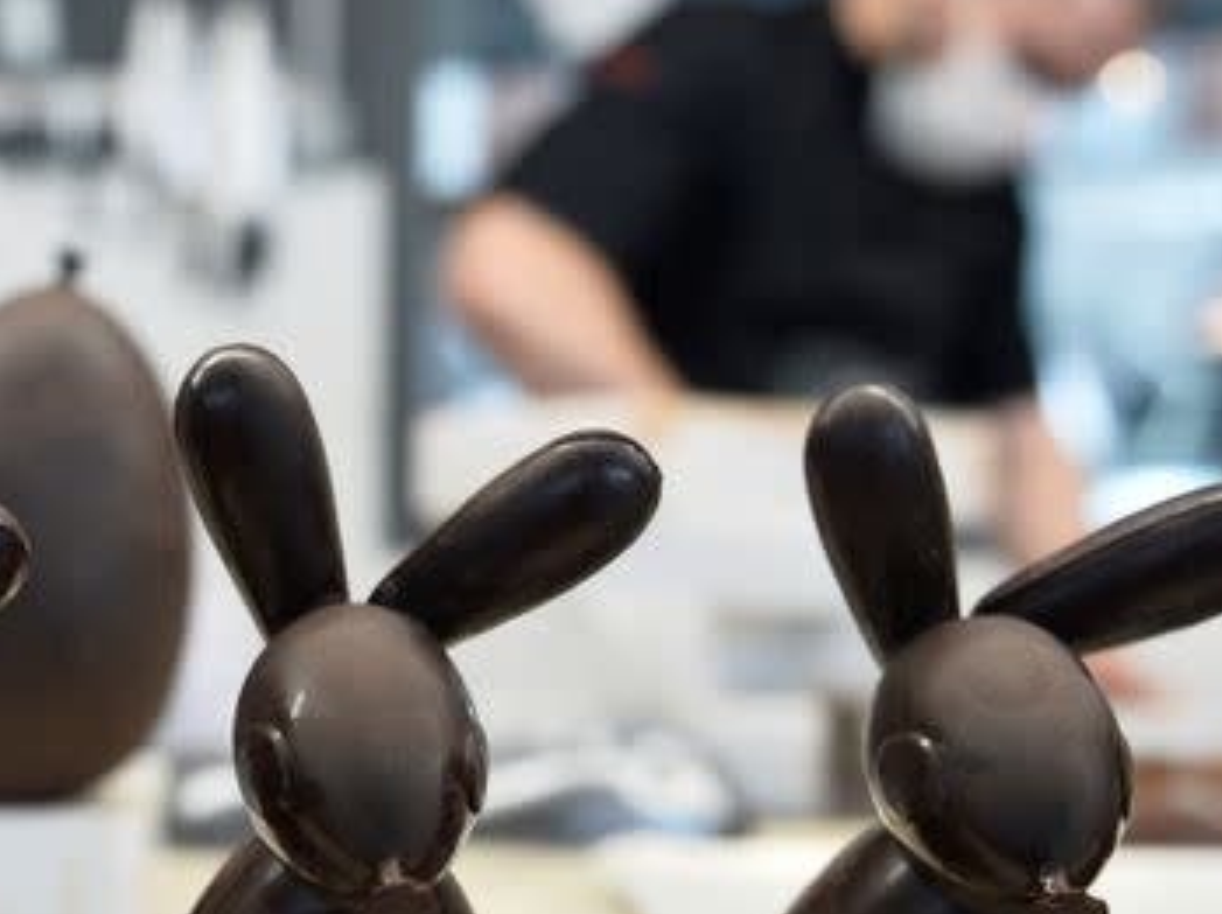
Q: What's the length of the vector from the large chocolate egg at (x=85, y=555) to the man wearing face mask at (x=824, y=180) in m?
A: approx. 2.02 metres
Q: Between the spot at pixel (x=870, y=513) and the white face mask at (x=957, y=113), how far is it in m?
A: approx. 2.20 metres
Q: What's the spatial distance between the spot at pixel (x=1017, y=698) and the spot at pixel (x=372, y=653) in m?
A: approx. 0.20 metres
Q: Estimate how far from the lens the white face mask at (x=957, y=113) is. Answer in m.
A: approx. 3.30 metres
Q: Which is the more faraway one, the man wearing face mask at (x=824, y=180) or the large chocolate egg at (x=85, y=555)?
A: the man wearing face mask
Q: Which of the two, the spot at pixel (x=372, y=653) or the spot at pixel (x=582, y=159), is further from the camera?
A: the spot at pixel (x=582, y=159)
